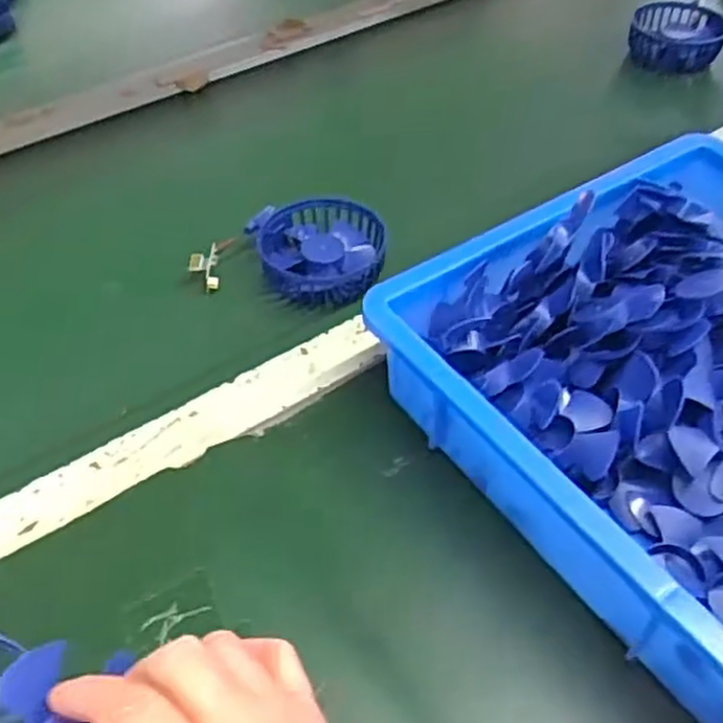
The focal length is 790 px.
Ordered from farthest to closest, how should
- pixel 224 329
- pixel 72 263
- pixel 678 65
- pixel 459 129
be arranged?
pixel 678 65, pixel 459 129, pixel 72 263, pixel 224 329

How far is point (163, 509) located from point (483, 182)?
352 millimetres

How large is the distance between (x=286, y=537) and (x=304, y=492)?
32 mm

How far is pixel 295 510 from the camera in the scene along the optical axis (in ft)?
1.435

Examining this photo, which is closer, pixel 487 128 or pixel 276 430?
pixel 276 430

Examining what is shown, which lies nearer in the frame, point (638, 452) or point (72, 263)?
point (638, 452)

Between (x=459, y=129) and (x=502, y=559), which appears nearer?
(x=502, y=559)

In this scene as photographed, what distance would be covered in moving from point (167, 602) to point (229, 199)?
1.130 ft

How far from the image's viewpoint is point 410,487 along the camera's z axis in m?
0.452

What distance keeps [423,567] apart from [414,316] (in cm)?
14.3

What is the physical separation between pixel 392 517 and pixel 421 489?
0.083 ft

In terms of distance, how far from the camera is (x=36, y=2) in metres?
0.876

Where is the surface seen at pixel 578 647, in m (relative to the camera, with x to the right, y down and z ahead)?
(0.107, 0.141, 0.389)

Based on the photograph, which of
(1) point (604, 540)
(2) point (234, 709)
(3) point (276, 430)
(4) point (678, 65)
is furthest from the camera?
(4) point (678, 65)

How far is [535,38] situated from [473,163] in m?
0.256

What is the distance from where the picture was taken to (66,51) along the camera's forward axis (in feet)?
2.816

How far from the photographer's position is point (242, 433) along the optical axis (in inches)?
18.34

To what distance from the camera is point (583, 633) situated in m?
0.392

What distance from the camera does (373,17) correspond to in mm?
810

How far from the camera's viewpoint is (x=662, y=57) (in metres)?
0.747

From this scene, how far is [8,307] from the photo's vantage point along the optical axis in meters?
0.585

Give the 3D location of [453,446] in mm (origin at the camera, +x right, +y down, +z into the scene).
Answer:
(51, 48, 443)

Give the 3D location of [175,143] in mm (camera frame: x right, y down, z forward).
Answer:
(-159, -185, 675)
